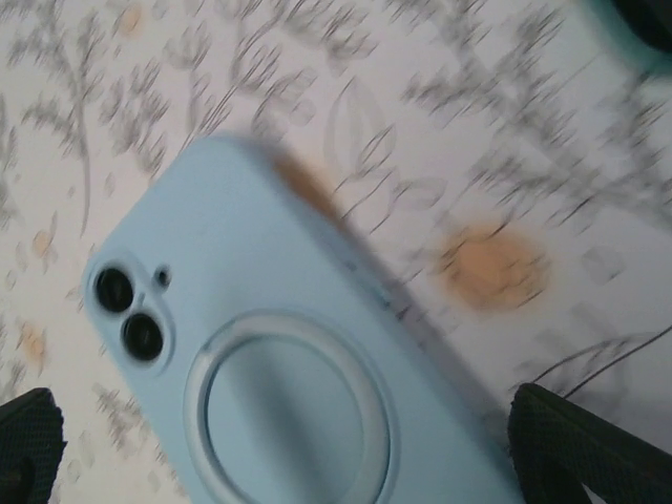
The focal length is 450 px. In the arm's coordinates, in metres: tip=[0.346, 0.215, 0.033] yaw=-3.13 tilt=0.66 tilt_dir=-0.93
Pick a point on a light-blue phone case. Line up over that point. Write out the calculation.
Light-blue phone case: pixel (303, 410)
Where the gripper would land: (313, 402)
Offset right in the picture ≈ -0.002 m
Offset up in the picture ≈ -0.002 m
Picture right, in the arm's axes = (cos(yaw), sin(yaw)) = (cos(-3.13), sin(-3.13)) = (-1.000, -0.012)
Picture up, in the arm's axes = (-sin(yaw), cos(yaw)) = (0.012, -1.000)
Move = offset right × picture right + offset up × picture up = -0.002 × (-1.000, -0.012) + (-0.002) × (0.012, -1.000) = (0.002, 0.002) m
Target = tip + move = (0.346, 0.215) + (0.002, 0.002) = (0.348, 0.217) m
Length of the move = √(0.002² + 0.002²) = 0.003 m
Lined up already (within 0.02 m)? 0.003 < 0.02, so yes
